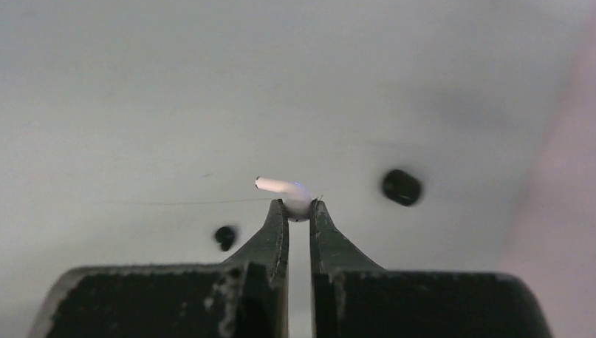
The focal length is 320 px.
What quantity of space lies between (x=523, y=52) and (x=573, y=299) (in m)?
0.375

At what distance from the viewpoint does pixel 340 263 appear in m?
0.077

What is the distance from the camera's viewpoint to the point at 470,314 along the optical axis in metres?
0.031

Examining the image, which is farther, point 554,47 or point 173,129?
point 554,47

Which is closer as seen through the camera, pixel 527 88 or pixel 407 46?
pixel 407 46

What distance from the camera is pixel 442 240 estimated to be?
48.8cm

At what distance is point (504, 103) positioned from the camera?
44.2 centimetres

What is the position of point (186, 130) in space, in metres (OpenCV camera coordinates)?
(-0.102, -0.035, 0.292)

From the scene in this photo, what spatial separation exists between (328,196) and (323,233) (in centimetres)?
27.9

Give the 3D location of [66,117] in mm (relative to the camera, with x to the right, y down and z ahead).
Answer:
(-185, -41, 254)

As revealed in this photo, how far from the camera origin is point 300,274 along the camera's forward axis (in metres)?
0.096

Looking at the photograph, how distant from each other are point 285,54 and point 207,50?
0.238 feet

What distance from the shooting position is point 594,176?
45.0 centimetres

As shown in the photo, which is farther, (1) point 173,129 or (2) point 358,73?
(2) point 358,73

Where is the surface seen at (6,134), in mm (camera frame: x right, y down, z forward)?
(-223, -26, 244)

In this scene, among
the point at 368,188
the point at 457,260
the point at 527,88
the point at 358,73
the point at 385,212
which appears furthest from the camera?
the point at 457,260

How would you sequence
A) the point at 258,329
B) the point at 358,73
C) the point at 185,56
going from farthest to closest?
the point at 358,73, the point at 185,56, the point at 258,329

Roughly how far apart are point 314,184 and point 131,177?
0.614 ft

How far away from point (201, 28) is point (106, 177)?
154 millimetres

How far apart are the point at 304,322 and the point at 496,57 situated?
0.443 m

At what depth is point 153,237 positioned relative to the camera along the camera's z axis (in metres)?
0.313

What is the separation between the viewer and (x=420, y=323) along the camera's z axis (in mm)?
31

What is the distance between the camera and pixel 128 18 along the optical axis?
0.248 m
